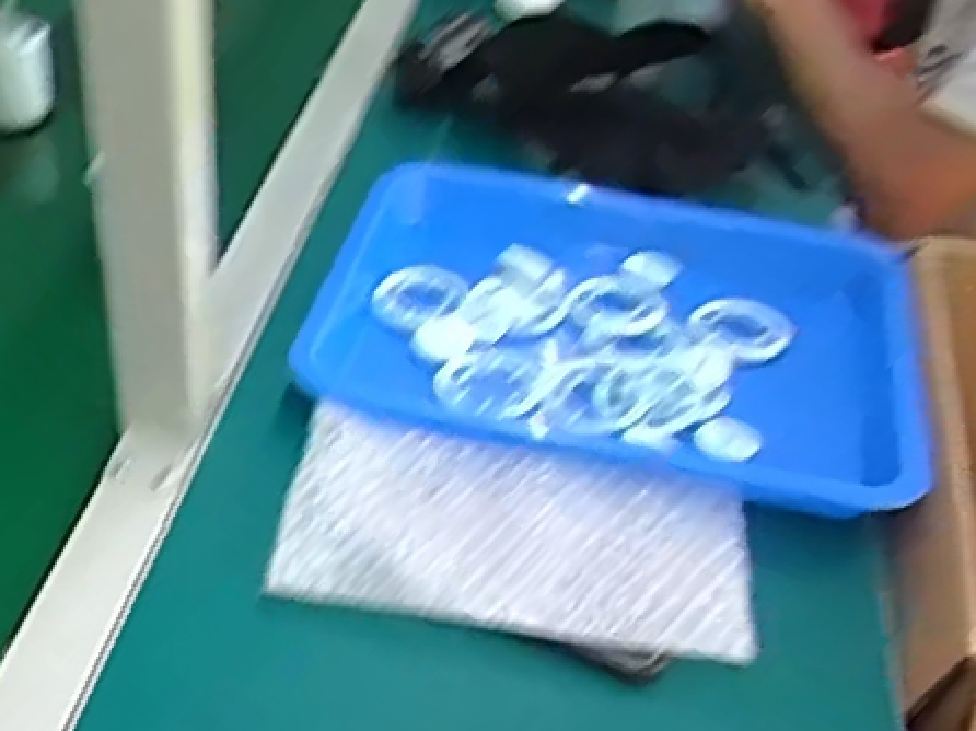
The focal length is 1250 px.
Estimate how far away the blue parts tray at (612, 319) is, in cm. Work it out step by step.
Edges: (314, 299), (930, 420)
Real span ~ 36.4 cm
Span in the image = sqrt((930 - 314)**2 + (420 - 299)**2) = 628 px
Depth = focal length * real span / span in the image = 1250 * 36.4 / 628 = 72.5 cm
